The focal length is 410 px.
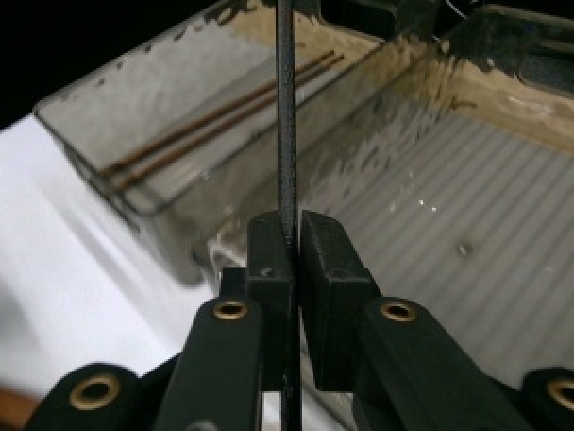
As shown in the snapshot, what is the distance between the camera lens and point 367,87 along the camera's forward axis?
276mm

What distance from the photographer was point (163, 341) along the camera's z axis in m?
0.23

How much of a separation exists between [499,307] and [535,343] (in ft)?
0.07

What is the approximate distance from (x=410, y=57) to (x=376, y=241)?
0.14 metres

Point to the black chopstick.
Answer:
[287,101]

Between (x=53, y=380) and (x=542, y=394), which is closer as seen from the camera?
(x=542, y=394)

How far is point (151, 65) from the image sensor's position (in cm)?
32.0

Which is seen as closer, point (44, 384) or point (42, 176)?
point (44, 384)

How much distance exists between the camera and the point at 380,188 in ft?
0.95

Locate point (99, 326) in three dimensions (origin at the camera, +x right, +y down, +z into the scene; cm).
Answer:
(-11.7, 6.9, 24.5)

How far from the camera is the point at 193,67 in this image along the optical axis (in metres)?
0.35

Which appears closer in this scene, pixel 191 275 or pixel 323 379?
pixel 323 379

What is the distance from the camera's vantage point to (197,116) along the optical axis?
0.36 meters

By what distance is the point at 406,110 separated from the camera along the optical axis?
277mm

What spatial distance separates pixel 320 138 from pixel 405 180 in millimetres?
99

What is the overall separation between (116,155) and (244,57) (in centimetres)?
15.4

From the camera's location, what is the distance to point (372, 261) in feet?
0.83

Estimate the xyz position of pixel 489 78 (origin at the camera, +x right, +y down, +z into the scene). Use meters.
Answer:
(0.146, -0.099, 0.310)
